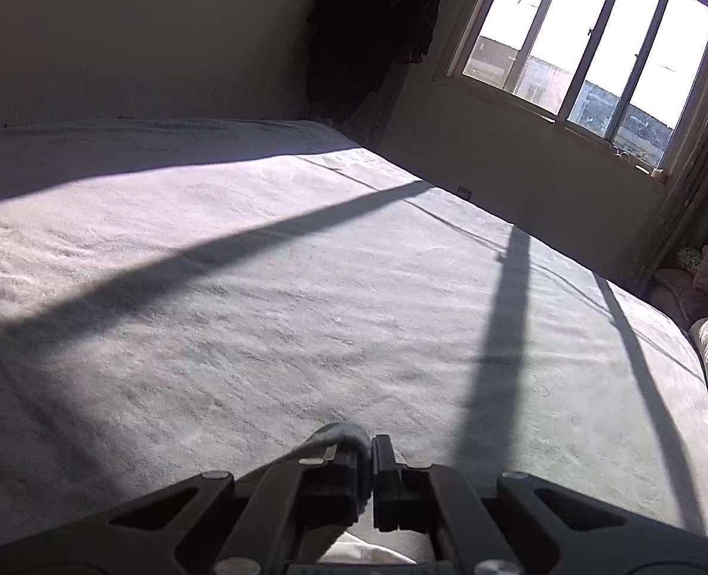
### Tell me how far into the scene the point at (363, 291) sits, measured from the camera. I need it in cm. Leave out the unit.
53.6

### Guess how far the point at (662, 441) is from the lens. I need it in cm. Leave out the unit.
46.7

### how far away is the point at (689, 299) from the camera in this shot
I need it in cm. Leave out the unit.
136.5

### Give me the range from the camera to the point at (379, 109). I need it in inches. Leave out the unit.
92.6

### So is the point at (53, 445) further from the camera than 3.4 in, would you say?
yes

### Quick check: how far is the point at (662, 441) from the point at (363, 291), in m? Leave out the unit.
0.457

